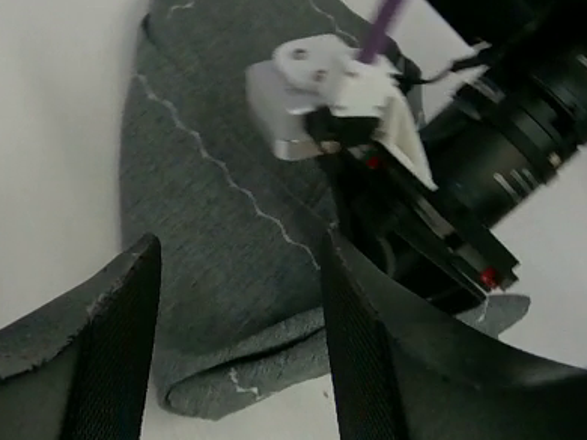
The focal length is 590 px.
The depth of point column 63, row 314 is 9.5 cm.
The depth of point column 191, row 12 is 38.3 cm.
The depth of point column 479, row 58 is 27.0 cm.
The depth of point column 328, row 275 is 14.0 cm.
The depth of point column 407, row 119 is 22.6 cm.
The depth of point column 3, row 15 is 32.4 cm.
